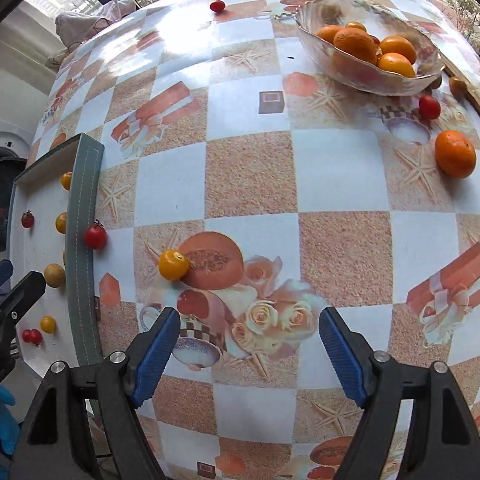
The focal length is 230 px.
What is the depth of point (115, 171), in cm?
18.2
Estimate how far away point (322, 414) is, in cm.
13.8
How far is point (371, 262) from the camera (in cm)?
13.6
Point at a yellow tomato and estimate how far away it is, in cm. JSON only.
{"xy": [174, 264], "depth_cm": 14.7}
